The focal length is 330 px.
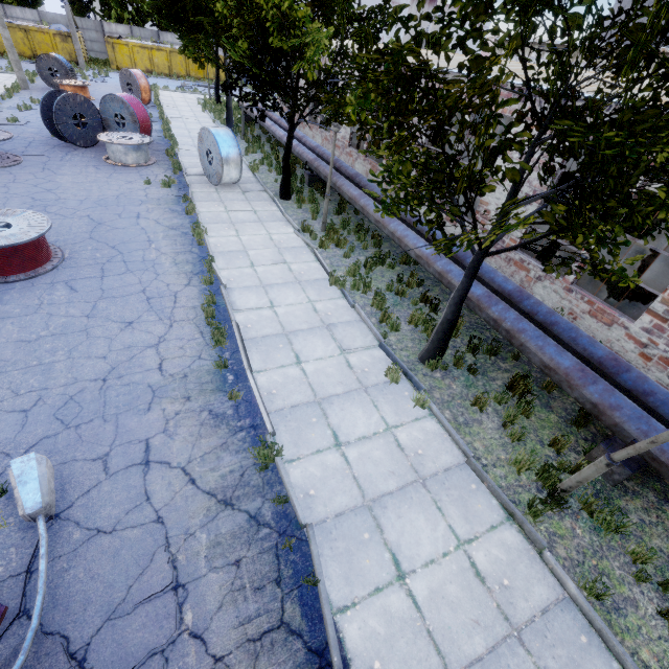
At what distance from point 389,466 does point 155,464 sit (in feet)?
11.8

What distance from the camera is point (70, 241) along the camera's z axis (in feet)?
30.2

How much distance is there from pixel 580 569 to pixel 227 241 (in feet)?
35.7

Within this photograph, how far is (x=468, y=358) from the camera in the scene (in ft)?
25.8

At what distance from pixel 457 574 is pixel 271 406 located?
372cm

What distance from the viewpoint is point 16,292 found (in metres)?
7.38

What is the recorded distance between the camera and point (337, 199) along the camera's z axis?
1493 centimetres

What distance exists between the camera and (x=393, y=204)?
402cm

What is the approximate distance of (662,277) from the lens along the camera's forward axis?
515 inches

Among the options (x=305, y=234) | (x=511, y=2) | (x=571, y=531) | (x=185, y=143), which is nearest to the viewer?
(x=511, y=2)

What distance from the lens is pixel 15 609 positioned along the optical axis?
3.56 meters

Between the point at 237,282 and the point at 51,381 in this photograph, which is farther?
the point at 237,282

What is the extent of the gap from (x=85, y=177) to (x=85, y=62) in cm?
3452

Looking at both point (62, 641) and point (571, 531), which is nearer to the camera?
point (62, 641)

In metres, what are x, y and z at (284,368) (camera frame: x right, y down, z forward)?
(-1.01, 0.69, 6.79)

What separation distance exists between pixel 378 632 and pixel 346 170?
14.7 m

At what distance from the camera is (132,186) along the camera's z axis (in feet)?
41.8

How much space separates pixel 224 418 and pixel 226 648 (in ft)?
9.72

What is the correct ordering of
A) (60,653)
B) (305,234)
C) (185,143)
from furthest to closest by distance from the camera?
(185,143) → (305,234) → (60,653)

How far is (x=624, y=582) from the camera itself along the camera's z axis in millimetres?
4652

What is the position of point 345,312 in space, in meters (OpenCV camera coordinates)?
(0.28, -0.57, 8.55)

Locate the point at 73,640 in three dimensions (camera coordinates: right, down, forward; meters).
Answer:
(-2.72, 3.19, 3.49)

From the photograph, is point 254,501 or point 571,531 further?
point 571,531
